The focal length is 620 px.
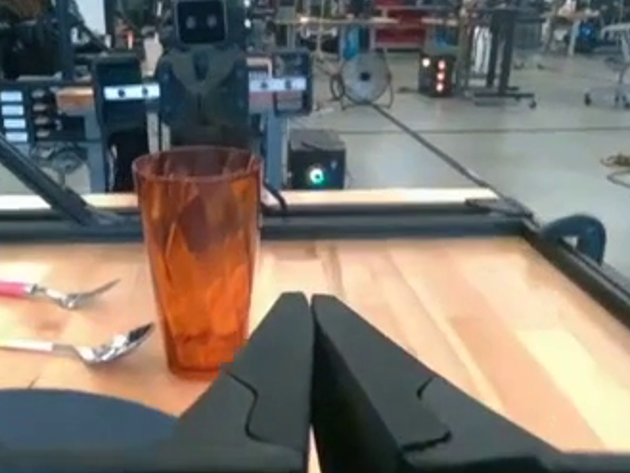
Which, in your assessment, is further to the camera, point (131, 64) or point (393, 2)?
point (393, 2)

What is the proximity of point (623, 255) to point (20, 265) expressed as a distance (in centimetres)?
295.9

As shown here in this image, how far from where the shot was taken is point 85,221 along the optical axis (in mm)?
742

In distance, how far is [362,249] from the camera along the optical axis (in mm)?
753

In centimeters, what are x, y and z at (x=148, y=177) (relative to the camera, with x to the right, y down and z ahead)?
(-11.8, -4.2, 42.7)

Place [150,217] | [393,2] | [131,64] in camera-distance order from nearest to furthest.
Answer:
[150,217] → [131,64] → [393,2]

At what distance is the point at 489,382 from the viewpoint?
0.501 metres

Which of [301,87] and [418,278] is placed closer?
[301,87]

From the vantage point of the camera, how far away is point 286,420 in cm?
6.4

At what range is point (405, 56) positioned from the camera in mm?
5205

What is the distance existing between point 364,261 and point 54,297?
341 mm

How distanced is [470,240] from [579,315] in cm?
19.5

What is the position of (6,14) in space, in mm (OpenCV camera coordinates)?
(-1263, -913, 2396)

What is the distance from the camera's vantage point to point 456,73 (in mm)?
5112

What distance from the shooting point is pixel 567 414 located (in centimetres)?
46.1

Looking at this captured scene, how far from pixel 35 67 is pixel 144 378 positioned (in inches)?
92.21

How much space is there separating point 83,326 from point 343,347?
53.1cm

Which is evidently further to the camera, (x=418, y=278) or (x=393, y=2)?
(x=393, y=2)

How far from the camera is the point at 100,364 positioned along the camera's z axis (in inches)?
20.06

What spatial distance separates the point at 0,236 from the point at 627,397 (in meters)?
0.671

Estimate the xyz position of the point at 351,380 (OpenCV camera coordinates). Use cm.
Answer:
(0.4, 1.8, 7.7)

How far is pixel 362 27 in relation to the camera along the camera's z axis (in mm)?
4884

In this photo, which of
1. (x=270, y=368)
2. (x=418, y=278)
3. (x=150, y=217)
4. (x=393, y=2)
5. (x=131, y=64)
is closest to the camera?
(x=270, y=368)
